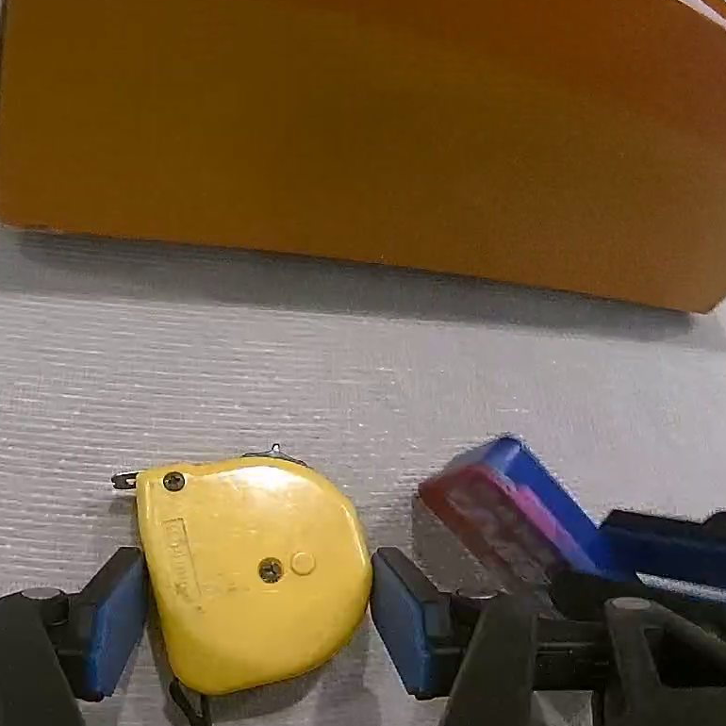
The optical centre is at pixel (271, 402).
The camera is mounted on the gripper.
Q: Using a camera-centered coordinate system with x right, y down, z forward, where is the yellow tape measure, in m?
A: (-0.003, 0.036, 0.137)
